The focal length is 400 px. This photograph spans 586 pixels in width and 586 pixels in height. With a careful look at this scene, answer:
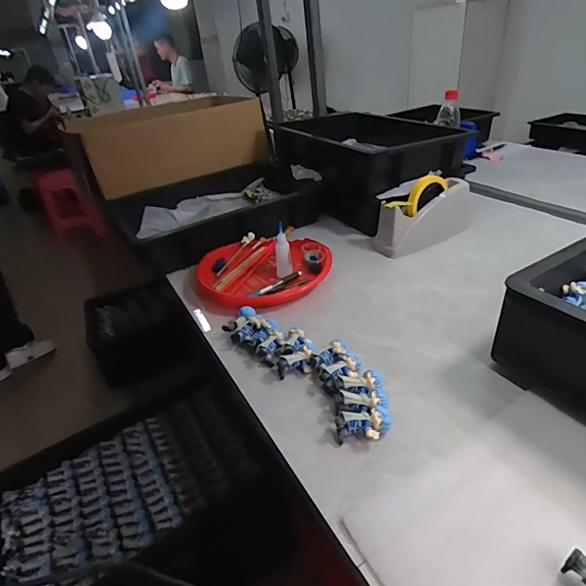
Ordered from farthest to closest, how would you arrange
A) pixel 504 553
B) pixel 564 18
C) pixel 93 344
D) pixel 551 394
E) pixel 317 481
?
1. pixel 564 18
2. pixel 93 344
3. pixel 551 394
4. pixel 317 481
5. pixel 504 553

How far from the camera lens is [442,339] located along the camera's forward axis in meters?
0.57

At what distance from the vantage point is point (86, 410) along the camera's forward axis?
1.88m

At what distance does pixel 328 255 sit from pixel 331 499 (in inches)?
17.71

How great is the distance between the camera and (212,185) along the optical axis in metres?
1.05

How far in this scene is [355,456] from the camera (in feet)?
1.42

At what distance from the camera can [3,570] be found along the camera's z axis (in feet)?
2.60

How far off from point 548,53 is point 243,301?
2203 millimetres

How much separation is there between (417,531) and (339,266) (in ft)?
1.55

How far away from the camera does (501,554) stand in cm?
33.7

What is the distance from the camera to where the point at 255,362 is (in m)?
0.57

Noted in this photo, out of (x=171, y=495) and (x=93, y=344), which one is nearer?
(x=171, y=495)

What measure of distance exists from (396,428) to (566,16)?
2281 mm

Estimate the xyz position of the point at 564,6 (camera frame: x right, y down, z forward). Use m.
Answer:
(1.237, -1.302, 1.806)

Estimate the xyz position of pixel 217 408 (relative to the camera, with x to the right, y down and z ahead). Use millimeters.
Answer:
(-206, 315, 1087)

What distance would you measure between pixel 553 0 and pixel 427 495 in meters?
2.35

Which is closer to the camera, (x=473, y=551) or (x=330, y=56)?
(x=473, y=551)

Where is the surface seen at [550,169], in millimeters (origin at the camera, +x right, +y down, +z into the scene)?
(719, -345, 1111)

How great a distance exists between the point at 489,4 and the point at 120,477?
2.83 m

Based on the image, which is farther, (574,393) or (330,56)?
(330,56)

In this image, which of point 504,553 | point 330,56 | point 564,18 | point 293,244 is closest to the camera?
point 504,553

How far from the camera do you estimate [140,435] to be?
1.05m

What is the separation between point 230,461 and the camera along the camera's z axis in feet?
3.19
